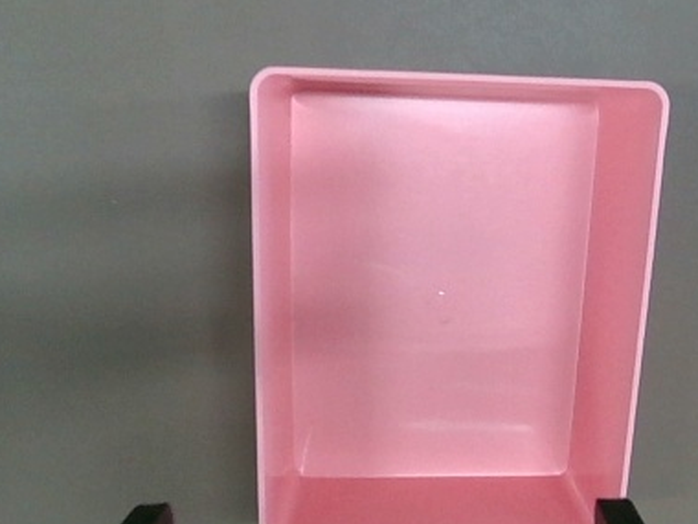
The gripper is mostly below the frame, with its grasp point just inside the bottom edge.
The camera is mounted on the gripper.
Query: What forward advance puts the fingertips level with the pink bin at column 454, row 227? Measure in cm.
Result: 36.3 centimetres
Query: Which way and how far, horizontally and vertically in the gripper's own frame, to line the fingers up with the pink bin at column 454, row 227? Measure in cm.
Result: right: 3.0 centimetres; up: 3.7 centimetres
